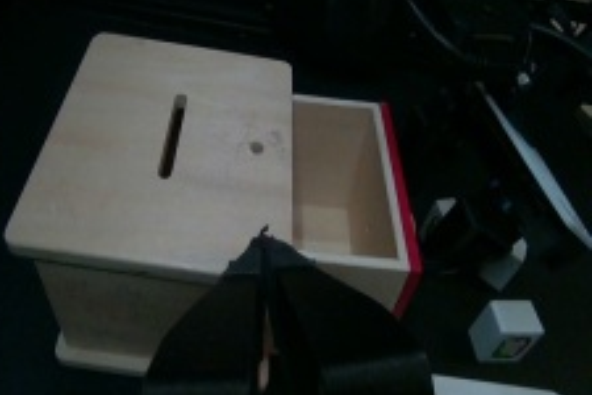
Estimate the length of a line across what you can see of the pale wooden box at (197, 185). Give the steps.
Actual size ~ 23.6 cm
Edges: (7, 230), (394, 140)
Apparent size = sqrt((394 - 7)**2 + (230 - 140)**2) = 397 px
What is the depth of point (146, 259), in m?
0.206
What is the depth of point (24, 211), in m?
0.214
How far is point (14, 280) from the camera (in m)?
0.311
